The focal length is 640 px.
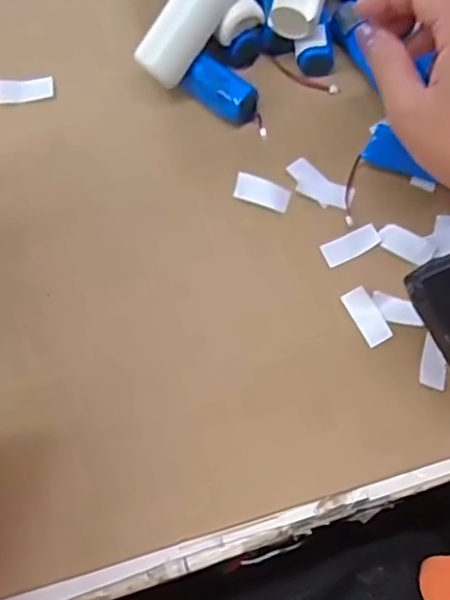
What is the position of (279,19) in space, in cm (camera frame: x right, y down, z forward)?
(3.4, -16.5, 39.5)

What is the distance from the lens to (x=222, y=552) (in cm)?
33.1

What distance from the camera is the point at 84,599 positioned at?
332 mm

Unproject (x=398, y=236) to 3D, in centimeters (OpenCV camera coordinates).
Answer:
(10.4, -3.7, 37.5)

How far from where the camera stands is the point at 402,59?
0.313 metres

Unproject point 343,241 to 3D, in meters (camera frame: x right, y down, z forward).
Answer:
(0.072, -0.034, 0.382)

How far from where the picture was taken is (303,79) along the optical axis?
419mm

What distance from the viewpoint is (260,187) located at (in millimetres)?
397

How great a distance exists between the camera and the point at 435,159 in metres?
0.305

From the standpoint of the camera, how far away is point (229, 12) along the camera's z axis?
40.1 cm

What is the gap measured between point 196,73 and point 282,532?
0.915 ft

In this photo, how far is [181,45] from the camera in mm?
399

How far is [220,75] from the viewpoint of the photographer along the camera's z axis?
407mm
